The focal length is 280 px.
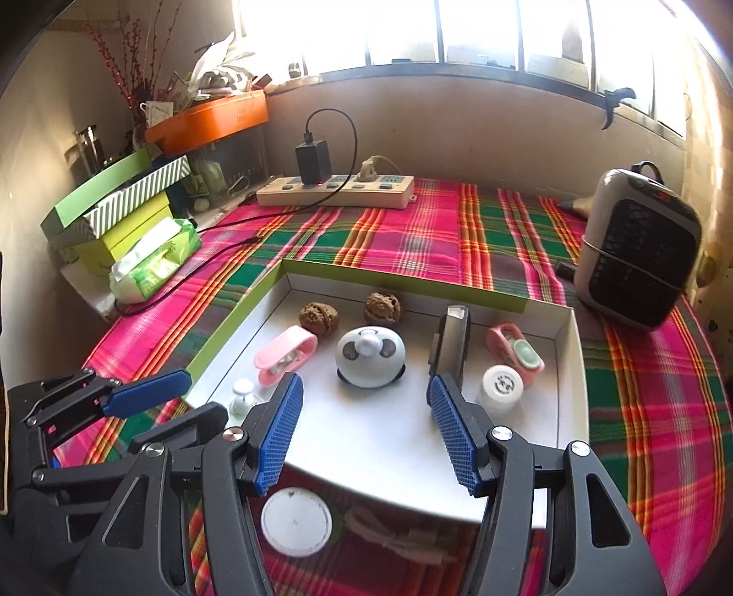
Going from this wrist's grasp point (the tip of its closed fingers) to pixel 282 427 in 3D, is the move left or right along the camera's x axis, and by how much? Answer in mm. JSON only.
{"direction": "left", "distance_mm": 30}

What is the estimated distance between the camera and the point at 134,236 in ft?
1.097

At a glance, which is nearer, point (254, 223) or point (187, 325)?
point (187, 325)

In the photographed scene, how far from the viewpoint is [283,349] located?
0.181 m

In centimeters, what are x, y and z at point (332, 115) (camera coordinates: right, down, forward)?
(-6.2, -38.1, 46.5)

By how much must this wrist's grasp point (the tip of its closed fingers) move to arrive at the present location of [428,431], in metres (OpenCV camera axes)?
(0.037, 0.037, 0.025)

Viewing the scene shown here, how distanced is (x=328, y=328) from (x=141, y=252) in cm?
28.5

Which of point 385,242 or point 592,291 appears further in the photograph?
point 385,242

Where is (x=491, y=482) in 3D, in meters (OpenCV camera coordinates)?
(0.035, 0.048, 0.061)

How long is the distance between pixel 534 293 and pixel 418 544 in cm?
22.6

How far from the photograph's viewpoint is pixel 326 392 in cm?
18.1

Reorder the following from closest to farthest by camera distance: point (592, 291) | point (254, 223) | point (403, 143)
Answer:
1. point (592, 291)
2. point (254, 223)
3. point (403, 143)

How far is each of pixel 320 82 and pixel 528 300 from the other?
1.799 feet

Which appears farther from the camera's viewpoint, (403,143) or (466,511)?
(403,143)

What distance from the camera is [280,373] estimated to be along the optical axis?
7.22 inches

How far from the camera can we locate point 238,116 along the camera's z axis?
40.3 centimetres

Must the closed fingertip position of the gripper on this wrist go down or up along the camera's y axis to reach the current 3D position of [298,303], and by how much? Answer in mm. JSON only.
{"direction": "up", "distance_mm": 40}

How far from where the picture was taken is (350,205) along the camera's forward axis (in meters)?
0.390

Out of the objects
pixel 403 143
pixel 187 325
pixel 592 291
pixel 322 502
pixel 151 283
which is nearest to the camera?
pixel 322 502

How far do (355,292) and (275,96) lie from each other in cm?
53.2

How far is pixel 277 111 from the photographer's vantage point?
1.585ft

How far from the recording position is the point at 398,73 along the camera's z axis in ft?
1.220

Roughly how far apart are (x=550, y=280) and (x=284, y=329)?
0.254 metres

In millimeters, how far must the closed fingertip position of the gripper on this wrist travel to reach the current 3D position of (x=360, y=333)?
59

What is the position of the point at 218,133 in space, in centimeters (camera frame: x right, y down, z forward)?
(-25.9, -30.9, 38.2)

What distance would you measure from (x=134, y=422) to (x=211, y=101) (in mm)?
491

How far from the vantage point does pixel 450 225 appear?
0.329 meters
